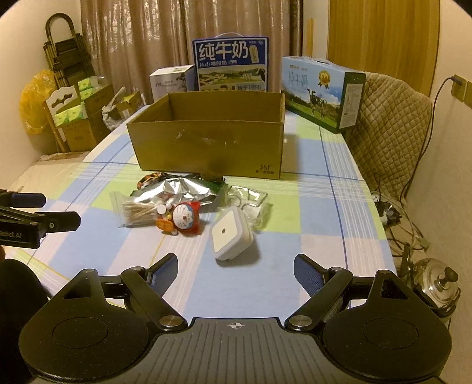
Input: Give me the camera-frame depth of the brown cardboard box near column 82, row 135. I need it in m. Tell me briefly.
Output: About 1.133 m from the camera.
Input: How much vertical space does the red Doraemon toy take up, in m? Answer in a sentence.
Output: Its top is 0.045 m up.
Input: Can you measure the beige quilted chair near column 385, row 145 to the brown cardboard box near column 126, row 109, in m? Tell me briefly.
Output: About 1.397 m, straight-line.
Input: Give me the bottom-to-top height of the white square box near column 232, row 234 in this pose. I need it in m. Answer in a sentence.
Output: I'd say 0.060 m.
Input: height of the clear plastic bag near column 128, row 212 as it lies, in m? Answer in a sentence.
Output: It's 0.052 m tall.
